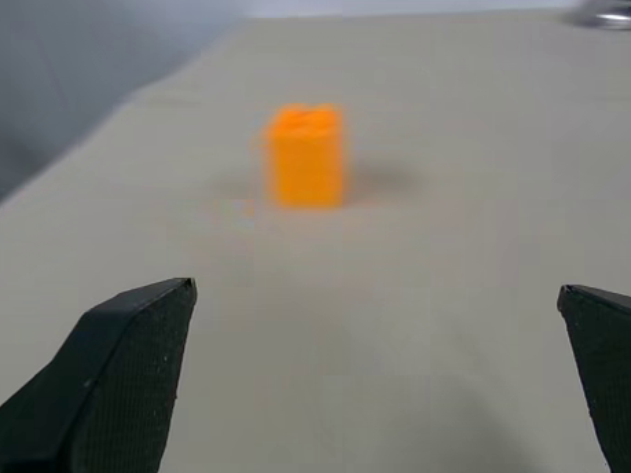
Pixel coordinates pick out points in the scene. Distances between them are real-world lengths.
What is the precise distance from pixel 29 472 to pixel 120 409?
0.014 meters

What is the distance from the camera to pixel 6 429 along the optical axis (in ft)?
0.198

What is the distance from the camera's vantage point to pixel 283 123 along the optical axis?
26.3cm

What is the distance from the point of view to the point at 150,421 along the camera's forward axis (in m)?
0.079

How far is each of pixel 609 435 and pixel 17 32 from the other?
1030 mm

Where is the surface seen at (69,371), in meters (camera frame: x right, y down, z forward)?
(-0.030, 0.017, 0.066)

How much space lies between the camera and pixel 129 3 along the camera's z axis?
849 millimetres

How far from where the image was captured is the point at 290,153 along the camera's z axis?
261mm

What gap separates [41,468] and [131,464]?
16mm

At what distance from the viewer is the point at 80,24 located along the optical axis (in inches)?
34.41

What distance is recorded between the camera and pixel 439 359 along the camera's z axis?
16.0 cm

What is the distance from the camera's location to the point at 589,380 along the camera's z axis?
89mm

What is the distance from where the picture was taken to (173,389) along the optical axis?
9.2 cm

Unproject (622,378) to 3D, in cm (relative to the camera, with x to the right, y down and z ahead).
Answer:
(4.7, 2.2, 7.9)

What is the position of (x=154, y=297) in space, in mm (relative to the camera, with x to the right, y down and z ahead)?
(-25, 10, 86)
